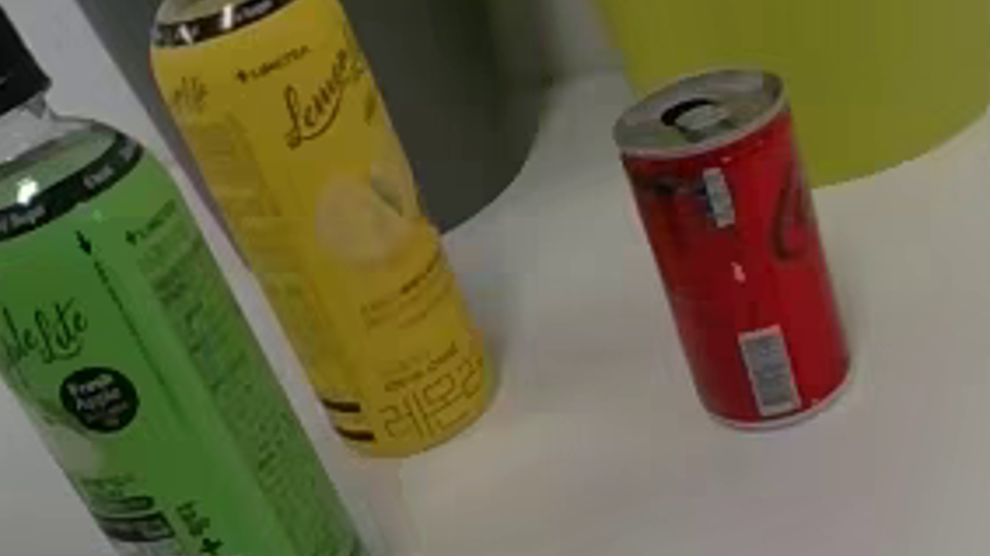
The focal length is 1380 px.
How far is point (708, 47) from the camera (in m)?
0.539
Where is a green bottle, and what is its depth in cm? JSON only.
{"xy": [78, 271], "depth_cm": 33.0}
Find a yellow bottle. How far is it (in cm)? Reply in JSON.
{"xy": [271, 85], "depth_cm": 41.8}
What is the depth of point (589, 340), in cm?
52.4
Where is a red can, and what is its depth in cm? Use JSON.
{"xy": [718, 187], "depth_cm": 39.5}
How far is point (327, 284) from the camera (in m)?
0.455
